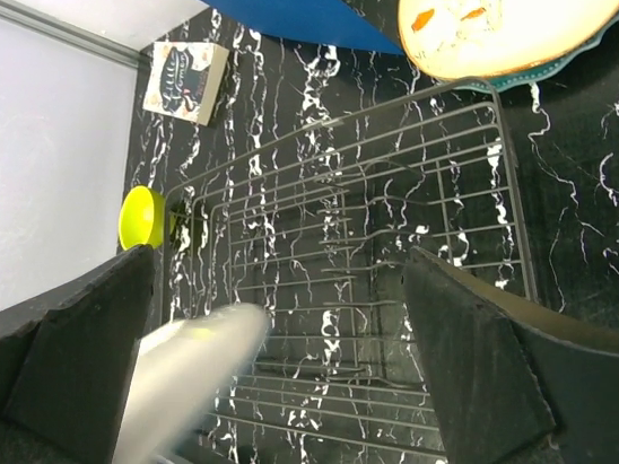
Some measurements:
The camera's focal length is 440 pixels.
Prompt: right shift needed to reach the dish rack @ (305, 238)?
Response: Yes

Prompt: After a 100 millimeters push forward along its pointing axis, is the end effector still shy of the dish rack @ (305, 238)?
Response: Yes

